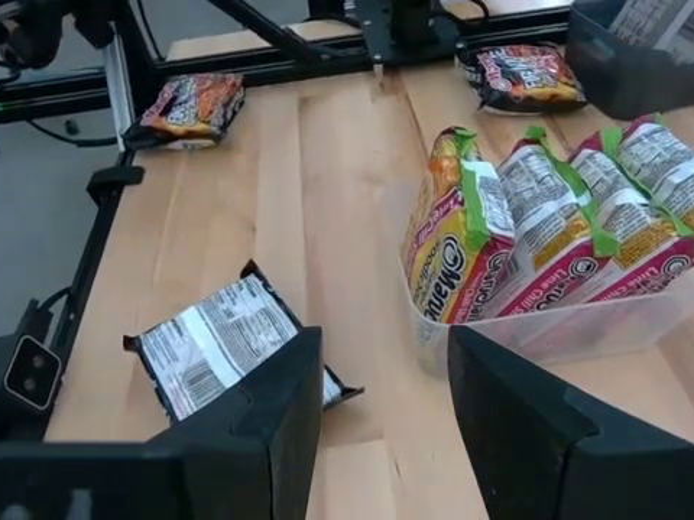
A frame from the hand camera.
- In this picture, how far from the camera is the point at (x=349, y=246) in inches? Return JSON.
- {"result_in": 16.7}
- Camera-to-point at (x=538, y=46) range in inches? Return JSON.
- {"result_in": 22.4}
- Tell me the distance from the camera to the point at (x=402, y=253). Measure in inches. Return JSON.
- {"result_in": 13.6}
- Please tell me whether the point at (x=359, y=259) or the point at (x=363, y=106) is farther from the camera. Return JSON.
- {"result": "point at (x=363, y=106)"}
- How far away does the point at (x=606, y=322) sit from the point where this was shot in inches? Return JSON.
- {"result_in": 11.4}
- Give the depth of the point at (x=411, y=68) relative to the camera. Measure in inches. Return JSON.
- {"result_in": 24.5}
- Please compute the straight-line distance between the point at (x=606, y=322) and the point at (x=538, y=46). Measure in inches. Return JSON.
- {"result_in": 16.4}
